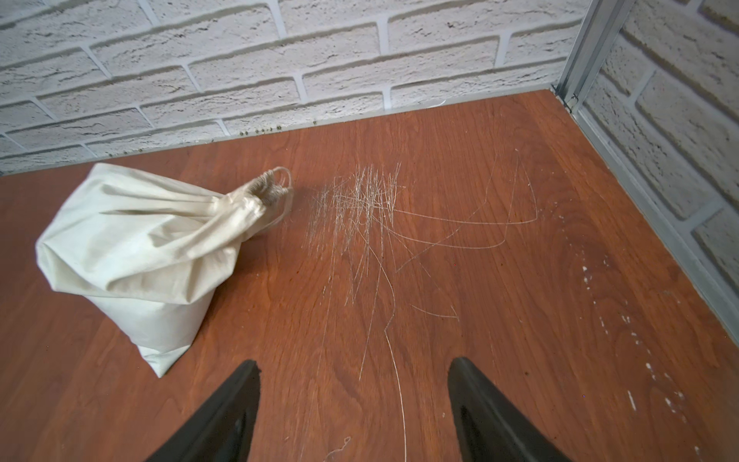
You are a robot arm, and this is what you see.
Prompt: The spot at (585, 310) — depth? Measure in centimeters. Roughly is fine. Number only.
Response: 22

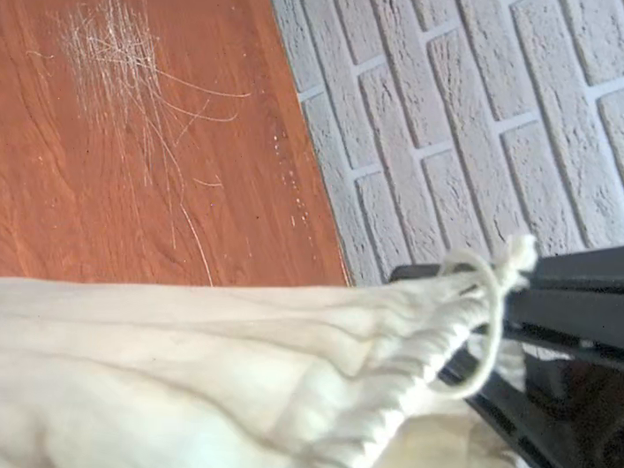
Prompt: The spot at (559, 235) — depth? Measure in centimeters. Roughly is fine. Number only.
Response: 70

